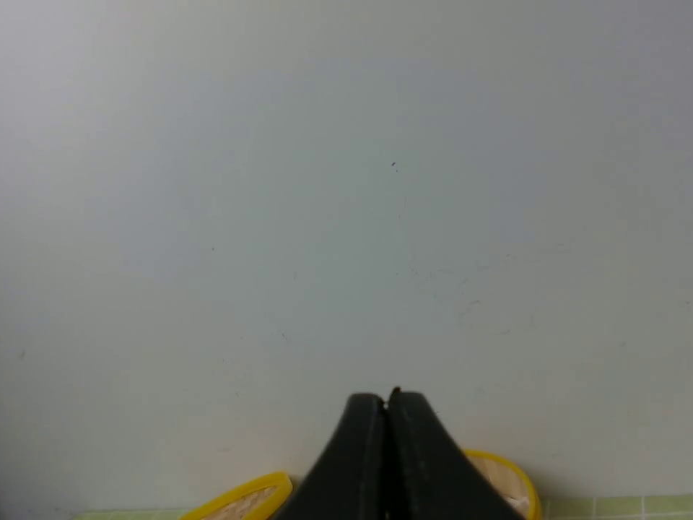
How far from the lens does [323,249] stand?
2.368 ft

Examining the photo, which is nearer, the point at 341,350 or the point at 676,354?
the point at 676,354

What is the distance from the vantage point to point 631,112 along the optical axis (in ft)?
1.833

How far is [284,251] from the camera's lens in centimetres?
74.2

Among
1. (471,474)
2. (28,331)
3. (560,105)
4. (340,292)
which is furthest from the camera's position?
(28,331)

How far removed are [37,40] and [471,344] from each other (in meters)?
0.595

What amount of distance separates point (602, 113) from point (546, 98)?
0.049m

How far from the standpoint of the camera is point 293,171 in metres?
0.704

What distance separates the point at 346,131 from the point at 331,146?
0.89 inches

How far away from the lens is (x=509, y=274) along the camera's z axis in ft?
2.128

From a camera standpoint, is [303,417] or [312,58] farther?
[303,417]

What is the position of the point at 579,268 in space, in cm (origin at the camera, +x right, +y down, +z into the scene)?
(22.2, 0.8, 61.9)

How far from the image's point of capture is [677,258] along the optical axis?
582 millimetres

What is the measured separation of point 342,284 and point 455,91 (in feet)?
0.798

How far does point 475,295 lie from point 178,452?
510mm

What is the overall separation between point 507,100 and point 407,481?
21.83 inches

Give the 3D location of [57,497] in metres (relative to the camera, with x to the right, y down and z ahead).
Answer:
(-0.464, 0.381, 1.063)

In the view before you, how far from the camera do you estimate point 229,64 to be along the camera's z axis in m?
0.687

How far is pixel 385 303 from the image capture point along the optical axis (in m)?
0.715

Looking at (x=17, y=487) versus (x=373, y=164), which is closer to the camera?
(x=373, y=164)

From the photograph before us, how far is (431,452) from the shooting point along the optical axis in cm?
9.1

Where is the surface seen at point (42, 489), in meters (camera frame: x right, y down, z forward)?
(-0.490, 0.370, 1.067)

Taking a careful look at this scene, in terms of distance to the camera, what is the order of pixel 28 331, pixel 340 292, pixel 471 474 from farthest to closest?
1. pixel 28 331
2. pixel 340 292
3. pixel 471 474
